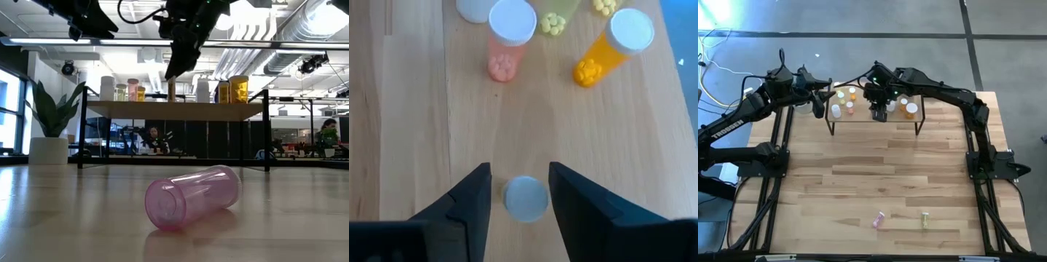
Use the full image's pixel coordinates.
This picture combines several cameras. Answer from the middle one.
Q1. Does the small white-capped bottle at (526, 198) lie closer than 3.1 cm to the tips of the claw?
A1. Yes

